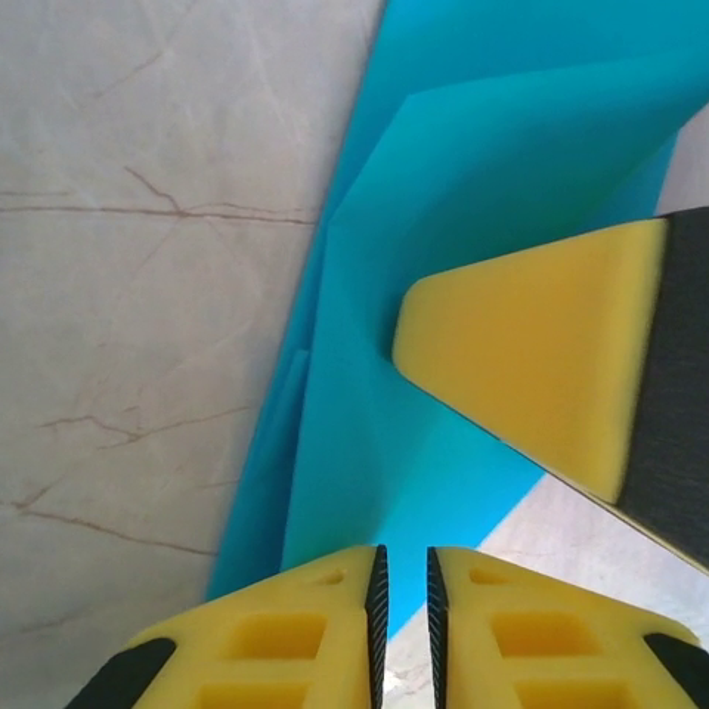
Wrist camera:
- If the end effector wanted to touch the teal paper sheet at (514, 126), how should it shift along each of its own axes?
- 0.018 meters right; 0.065 meters up; 0.033 meters forward
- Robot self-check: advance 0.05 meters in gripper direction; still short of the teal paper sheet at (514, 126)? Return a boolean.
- false
